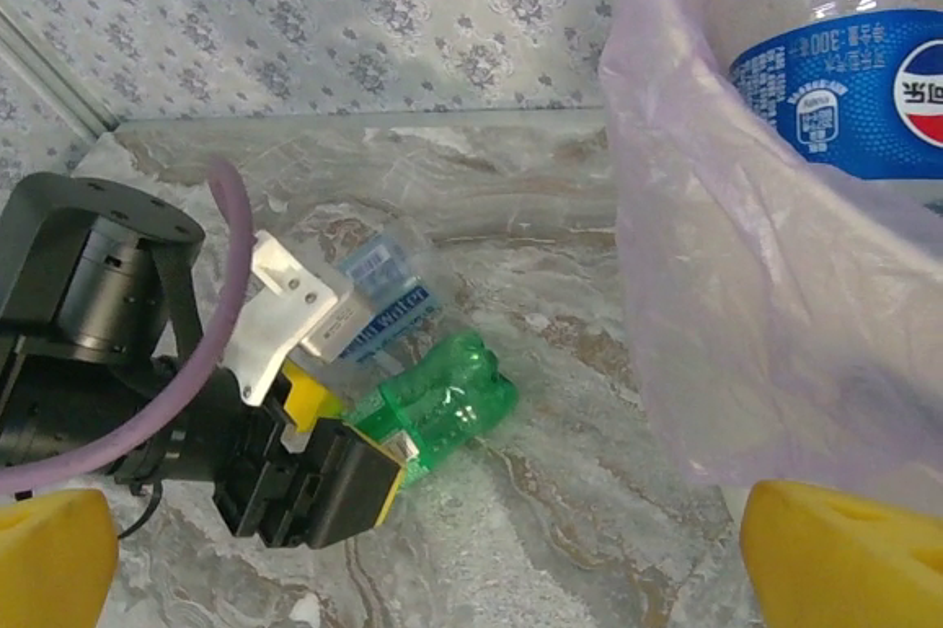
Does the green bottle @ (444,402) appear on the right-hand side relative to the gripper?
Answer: yes
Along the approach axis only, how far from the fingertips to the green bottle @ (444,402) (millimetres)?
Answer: 247
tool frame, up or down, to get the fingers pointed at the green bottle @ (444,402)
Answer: down
